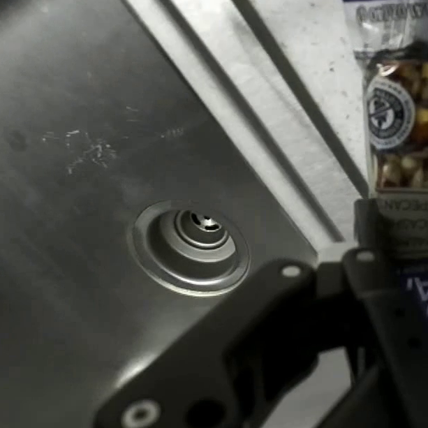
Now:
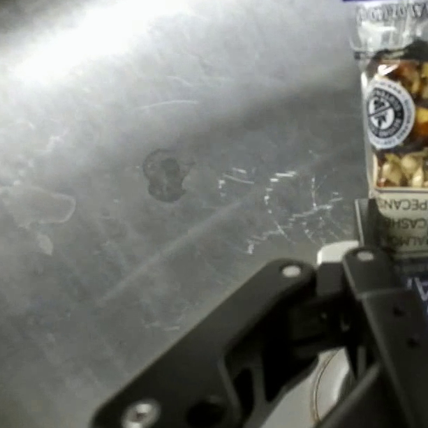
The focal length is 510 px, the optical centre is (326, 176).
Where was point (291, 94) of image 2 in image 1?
[61, 93]
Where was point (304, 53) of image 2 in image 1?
[60, 73]
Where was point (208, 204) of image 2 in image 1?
[41, 150]
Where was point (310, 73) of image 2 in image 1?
[66, 82]
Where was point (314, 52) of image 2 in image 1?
[64, 72]
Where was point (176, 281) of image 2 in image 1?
[39, 192]
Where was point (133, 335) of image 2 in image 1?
[27, 223]
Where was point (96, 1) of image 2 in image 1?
out of view
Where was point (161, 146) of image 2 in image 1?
[9, 124]
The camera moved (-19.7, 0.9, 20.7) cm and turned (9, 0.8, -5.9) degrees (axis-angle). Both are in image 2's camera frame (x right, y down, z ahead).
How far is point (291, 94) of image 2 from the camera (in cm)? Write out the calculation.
Same point in image 1: (61, 93)
Lens distortion: small
Corrected for the turn = (61, 93) rotated by (-9, -0.8, 5.9) degrees = (62, 147)
Disparity in x = 62 - 291 = -229 px
Pixels from centre = 62 - 326 = -264 px
Depth = (focal length · move right - pixels from centre · move ahead) / disparity = (510 · (-19.7) - (-264) · 20.7) / (-229) = (-10047 - (-5464.8)) / (-229) = -4582.2 / (-229) = 20.0 cm
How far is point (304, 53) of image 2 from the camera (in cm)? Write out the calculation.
Same point in image 1: (60, 73)
Lens distortion: small
Corrected for the turn = (60, 73) rotated by (-9, -0.8, 5.9) degrees = (65, 127)
Disparity in x = 65 - 304 = -239 px
Pixels from centre = 65 - 326 = -261 px
Depth = (focal length · move right - pixels from centre · move ahead) / disparity = (510 · (-19.7) - (-261) · 20.7) / (-239) = (-10047 - (-5402.7)) / (-239) = -4644.3 / (-239) = 19.4 cm
